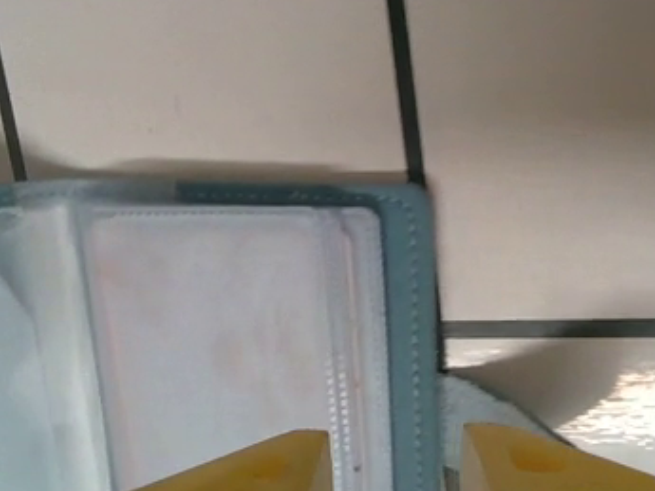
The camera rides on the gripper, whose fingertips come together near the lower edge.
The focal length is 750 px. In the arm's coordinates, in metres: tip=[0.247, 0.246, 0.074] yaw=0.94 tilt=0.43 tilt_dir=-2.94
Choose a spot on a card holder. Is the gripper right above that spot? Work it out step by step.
Card holder: at (2, 355)
Spot straight below the gripper: (493, 303)
Offset right in the image ≈ -0.114 m
Offset up in the image ≈ -0.017 m
Image right, in the arm's axes = (cos(yaw), sin(yaw)) = (cos(0.94), sin(0.94)) = (0.590, 0.808)
Image up, in the arm's axes = (-sin(yaw), cos(yaw)) = (-0.808, 0.590)
Move = offset right × image right + offset up × image up = -0.114 × (0.590, 0.808) + (-0.017) × (-0.808, 0.590) = (-0.054, -0.102) m
New position = tip + move = (0.247, 0.246) + (-0.054, -0.102) = (0.193, 0.144) m
Length of the move = √((-0.054)² + (-0.102)²) = 0.115 m
Lined up (within 0.02 m)? 0.115 ≥ 0.02, so no
